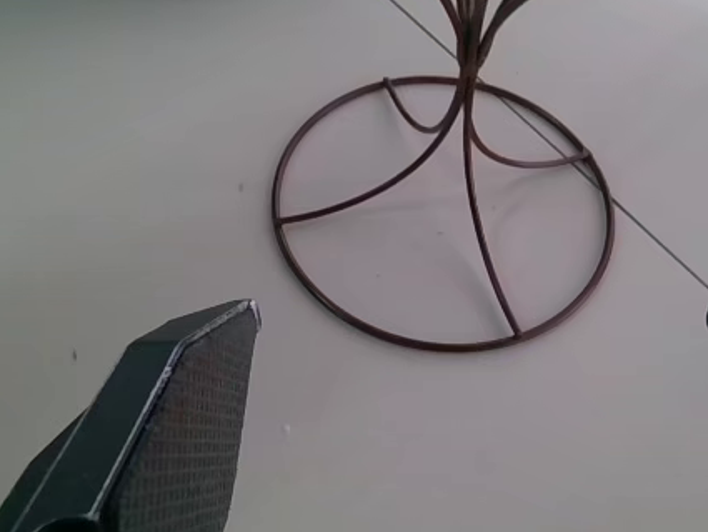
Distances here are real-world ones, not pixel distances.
point-to-point distance the spot at (x=387, y=287)–the spot at (x=120, y=434):
19.4 cm
camera-to-spot at (x=398, y=427) distance:
22.5 cm
camera depth of the spot at (x=287, y=197):
27.3 cm
